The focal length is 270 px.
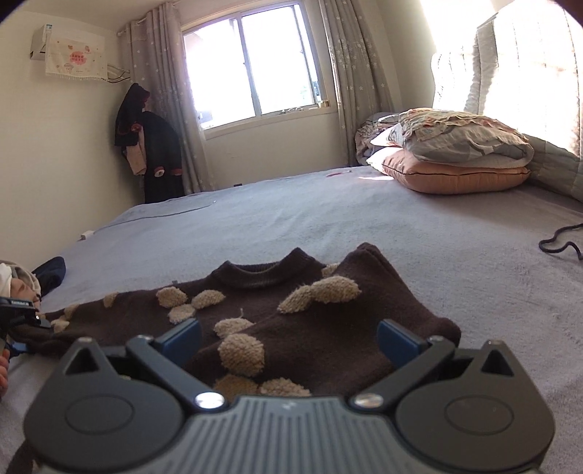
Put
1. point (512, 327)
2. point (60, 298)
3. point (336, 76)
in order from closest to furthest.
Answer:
point (512, 327) → point (60, 298) → point (336, 76)

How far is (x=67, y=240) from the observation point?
155.7 centimetres

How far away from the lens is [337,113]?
218.2 cm

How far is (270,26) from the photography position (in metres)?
1.981

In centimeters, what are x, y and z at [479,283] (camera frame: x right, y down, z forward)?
(22.5, 3.2, 26.4)

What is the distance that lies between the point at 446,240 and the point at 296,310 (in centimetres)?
28.7

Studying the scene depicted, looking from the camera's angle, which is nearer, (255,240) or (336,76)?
(255,240)

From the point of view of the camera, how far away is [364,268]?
0.272 m

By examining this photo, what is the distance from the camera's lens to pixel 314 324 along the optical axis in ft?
0.763

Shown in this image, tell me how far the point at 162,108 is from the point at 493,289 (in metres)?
2.900

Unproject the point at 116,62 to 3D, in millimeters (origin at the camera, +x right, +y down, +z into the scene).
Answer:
(-1841, -2063, 1877)

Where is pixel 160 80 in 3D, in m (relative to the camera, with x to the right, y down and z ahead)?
(-1.281, -1.753, 2.062)

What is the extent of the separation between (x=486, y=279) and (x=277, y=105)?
2.589 m

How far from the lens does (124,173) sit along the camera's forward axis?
7.485 ft

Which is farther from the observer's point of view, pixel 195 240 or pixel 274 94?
pixel 274 94

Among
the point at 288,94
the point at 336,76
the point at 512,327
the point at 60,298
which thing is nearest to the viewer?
the point at 512,327

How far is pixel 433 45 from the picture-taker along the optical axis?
116.6 centimetres

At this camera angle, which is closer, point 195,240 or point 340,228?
point 340,228

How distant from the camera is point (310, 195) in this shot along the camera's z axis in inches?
35.05

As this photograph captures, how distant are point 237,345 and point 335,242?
0.301 metres

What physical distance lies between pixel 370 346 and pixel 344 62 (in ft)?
8.006

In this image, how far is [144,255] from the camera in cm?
64.6

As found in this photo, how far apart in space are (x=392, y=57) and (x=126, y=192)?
2.876m
